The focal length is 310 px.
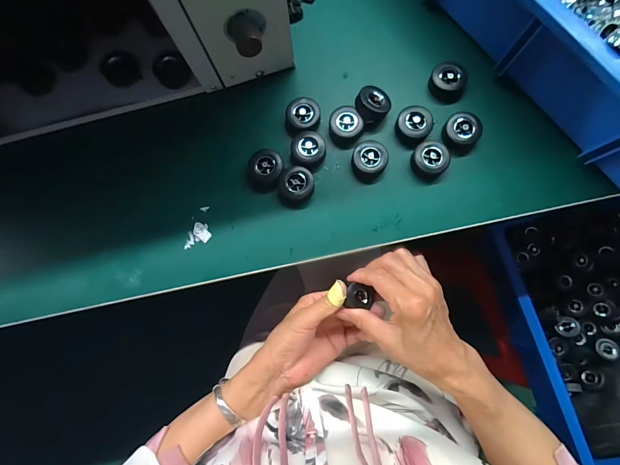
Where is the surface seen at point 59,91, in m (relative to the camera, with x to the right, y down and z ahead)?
(-0.300, -0.169, 0.371)

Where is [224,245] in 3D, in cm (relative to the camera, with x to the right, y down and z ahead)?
(-9.3, 1.4, 33.7)

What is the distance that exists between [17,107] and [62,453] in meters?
1.424

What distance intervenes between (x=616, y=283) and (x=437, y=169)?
1.529ft

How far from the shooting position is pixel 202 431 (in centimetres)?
32.6

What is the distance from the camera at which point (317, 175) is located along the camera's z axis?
0.343m

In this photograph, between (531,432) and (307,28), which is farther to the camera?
(307,28)

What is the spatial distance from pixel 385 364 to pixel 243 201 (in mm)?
272

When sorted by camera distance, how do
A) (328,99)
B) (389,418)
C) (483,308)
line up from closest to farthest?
(389,418), (328,99), (483,308)

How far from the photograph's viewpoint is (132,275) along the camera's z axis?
1.095ft

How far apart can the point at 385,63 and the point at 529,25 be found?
137mm

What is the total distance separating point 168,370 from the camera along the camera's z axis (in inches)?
59.67

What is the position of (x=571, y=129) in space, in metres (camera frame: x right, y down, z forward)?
(0.271, -0.107, 0.321)

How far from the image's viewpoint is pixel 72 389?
121.0 cm

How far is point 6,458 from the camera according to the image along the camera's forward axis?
108.4 cm

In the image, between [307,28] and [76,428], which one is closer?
[307,28]

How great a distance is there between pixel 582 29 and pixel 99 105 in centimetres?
49.1

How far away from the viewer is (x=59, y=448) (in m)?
1.185

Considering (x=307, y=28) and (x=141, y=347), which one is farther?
(x=141, y=347)

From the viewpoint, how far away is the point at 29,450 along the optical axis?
1121 millimetres

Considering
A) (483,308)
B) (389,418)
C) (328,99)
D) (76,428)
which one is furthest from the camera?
(76,428)

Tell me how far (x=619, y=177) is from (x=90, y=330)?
1489 mm

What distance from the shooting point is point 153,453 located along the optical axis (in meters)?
0.325
